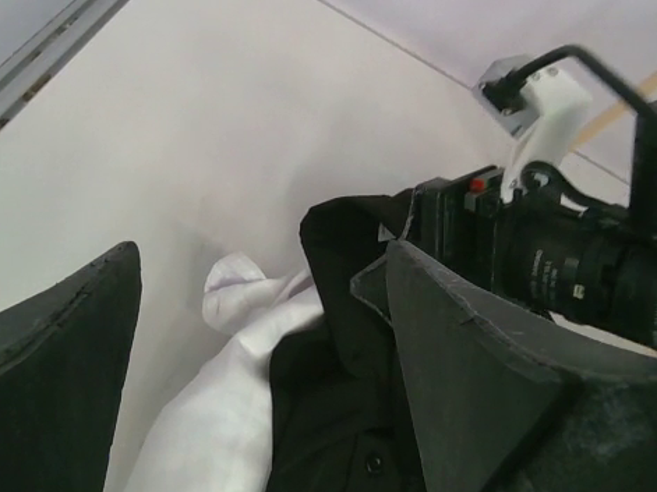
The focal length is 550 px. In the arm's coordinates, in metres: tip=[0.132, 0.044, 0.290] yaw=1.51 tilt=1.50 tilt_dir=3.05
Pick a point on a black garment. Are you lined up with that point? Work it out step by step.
Black garment: at (345, 450)
Spot straight below the gripper: (113, 443)
Offset right in the image ≈ 0.136 m
Offset up in the image ≈ -0.010 m
Image right, in the arm's axes = (cos(yaw), sin(yaw)) = (cos(1.51), sin(1.51)) = (0.061, 0.998)
Image up, in the arm's axes = (-sin(yaw), cos(yaw)) = (-0.998, 0.061)
Move = offset right × image right + offset up × image up = 0.136 × (0.061, 0.998) + (-0.010) × (-0.998, 0.061) = (0.018, 0.135) m
Goal = tip + move = (0.132, 0.044) + (0.018, 0.135) = (0.150, 0.179) m
Length of the move = √(0.018² + 0.135²) = 0.136 m
Lined up (within 0.02 m)? 0.136 ≥ 0.02, so no
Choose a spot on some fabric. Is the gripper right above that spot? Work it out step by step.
Fabric: at (202, 466)
Spot straight below the gripper: (113, 443)
Offset right in the image ≈ 0.049 m
Offset up in the image ≈ -0.019 m
Image right, in the arm's axes = (cos(yaw), sin(yaw)) = (cos(1.51), sin(1.51)) = (0.061, 0.998)
Image up, in the arm's axes = (-sin(yaw), cos(yaw)) = (-0.998, 0.061)
Move = offset right × image right + offset up × image up = 0.049 × (0.061, 0.998) + (-0.019) × (-0.998, 0.061) = (0.022, 0.048) m
Goal = tip + move = (0.132, 0.044) + (0.022, 0.048) = (0.154, 0.092) m
Length of the move = √(0.022² + 0.048²) = 0.053 m
Lined up (within 0.02 m)? 0.053 ≥ 0.02, so no
